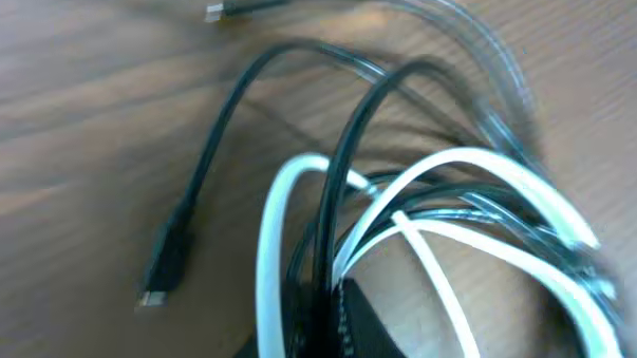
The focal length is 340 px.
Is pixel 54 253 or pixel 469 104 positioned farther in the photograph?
pixel 469 104

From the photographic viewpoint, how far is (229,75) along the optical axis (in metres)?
0.129

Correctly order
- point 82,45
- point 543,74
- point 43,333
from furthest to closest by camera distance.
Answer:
point 543,74 → point 82,45 → point 43,333

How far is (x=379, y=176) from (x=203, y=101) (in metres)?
0.070

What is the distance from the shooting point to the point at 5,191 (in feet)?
0.364

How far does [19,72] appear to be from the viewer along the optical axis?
0.120 metres

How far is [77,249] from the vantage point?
0.110 meters

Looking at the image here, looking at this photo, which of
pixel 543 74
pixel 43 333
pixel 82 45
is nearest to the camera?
pixel 43 333

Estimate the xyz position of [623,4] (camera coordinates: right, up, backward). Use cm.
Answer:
(14.8, 8.4, -16.2)

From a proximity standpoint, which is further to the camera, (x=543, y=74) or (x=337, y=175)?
(x=543, y=74)

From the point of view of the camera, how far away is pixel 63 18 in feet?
0.415

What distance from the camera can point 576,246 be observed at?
0.412ft

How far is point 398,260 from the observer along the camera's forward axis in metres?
0.120

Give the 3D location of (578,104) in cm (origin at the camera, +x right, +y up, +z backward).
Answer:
(11.3, 3.3, -14.6)

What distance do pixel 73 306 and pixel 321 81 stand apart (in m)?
0.112

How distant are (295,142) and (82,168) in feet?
0.237

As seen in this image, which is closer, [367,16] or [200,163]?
[200,163]

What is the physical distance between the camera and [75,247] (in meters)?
0.110

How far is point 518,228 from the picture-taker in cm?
12.6

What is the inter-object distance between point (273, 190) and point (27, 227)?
0.257 ft

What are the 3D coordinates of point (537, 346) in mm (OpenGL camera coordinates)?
(77, -59, -119)

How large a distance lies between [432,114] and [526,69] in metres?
0.052

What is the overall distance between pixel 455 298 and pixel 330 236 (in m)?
0.054
